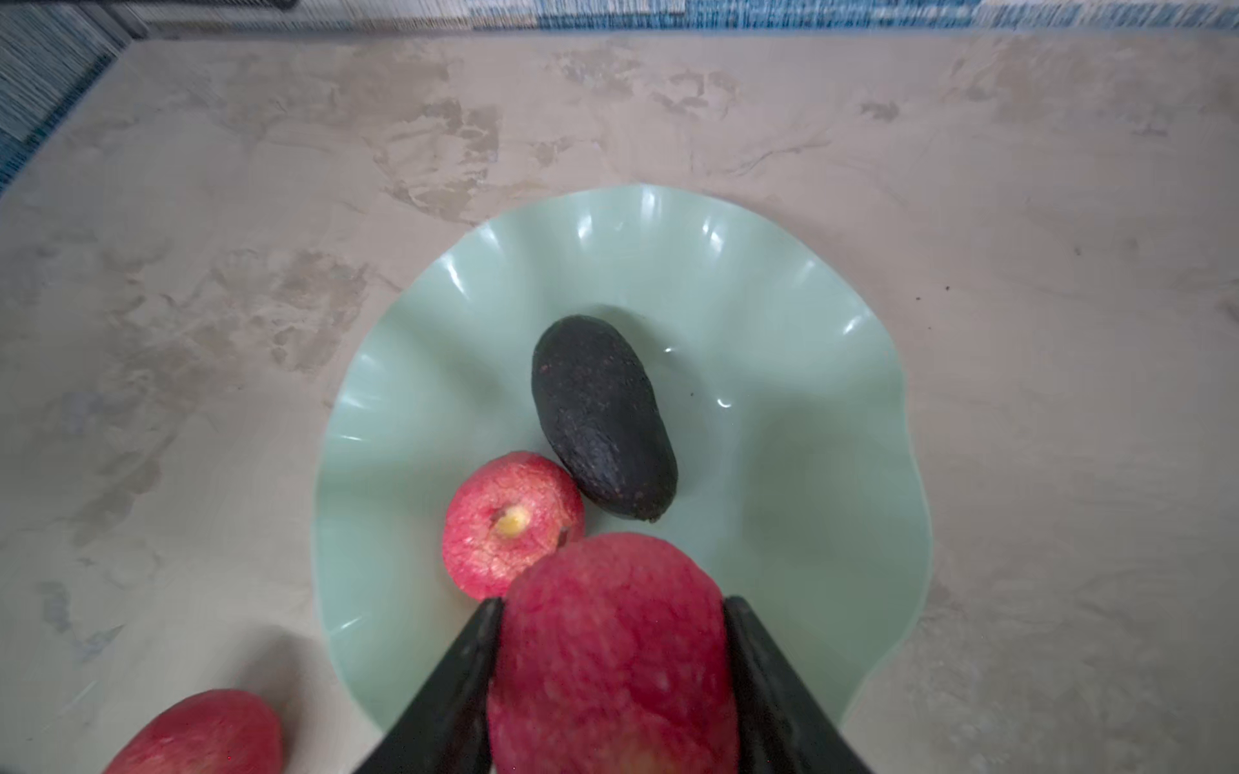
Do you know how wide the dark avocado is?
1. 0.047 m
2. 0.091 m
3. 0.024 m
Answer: 1
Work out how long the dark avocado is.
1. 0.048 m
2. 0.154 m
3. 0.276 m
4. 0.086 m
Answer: 4
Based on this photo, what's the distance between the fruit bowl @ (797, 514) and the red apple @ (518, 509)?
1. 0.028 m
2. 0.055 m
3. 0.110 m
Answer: 3
